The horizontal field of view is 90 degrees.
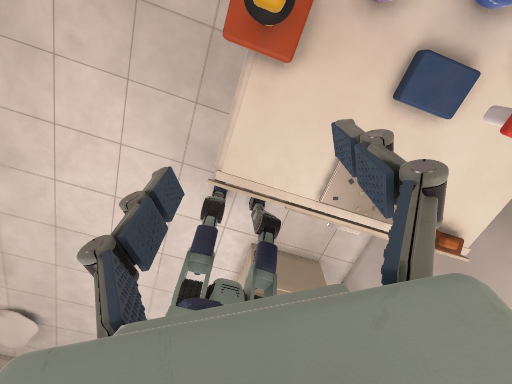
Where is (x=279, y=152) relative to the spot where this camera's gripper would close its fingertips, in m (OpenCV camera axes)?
(0.059, -0.079, 0.450)

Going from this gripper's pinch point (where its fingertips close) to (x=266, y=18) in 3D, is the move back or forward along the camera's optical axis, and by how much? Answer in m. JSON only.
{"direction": "forward", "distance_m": 0.076}

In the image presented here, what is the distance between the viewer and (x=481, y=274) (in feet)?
3.350

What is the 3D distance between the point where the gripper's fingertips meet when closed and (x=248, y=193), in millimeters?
492

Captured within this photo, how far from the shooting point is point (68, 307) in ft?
6.833

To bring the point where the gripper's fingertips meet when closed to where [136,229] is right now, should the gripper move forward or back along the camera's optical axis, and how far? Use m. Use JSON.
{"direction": "back", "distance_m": 0.043}

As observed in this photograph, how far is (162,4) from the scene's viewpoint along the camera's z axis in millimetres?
1190

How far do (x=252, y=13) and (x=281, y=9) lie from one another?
0.028 meters

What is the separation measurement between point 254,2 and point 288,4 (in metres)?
0.032

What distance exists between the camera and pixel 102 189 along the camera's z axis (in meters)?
1.612

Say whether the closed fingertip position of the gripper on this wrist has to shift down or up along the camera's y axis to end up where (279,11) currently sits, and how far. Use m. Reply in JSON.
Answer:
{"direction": "up", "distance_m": 0.152}

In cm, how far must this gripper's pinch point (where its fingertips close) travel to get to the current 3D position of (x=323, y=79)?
46.3

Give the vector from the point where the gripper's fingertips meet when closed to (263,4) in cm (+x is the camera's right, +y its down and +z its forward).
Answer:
(0.9, -14.6, 5.3)

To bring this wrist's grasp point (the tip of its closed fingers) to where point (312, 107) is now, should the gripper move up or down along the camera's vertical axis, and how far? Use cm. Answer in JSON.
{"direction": "up", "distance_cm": 17.2}

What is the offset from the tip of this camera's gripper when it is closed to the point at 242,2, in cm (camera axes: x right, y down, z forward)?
(-2.1, -31.4, 27.9)

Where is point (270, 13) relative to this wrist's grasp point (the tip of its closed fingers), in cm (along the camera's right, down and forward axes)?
(1.6, -15.1, 7.1)

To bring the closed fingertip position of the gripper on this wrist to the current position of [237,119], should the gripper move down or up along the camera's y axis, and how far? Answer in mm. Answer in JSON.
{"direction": "up", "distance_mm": 149}

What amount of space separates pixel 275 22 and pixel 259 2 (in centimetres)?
3.3

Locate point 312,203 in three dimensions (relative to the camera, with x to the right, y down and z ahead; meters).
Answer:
(0.149, 0.030, 0.679)

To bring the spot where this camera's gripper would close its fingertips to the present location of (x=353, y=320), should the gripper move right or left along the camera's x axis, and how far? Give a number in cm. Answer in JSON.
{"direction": "right", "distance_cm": 1.7}
